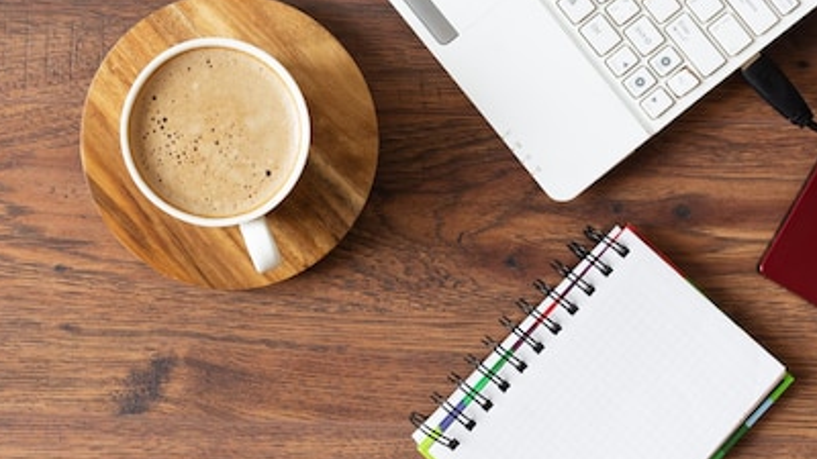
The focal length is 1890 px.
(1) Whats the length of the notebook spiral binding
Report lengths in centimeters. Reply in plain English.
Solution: Around 13.9 cm long.
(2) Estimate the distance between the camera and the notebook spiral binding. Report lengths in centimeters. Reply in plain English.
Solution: 97.2 cm, roughly.
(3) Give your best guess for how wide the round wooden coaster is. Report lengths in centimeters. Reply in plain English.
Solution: About 15.1 cm.
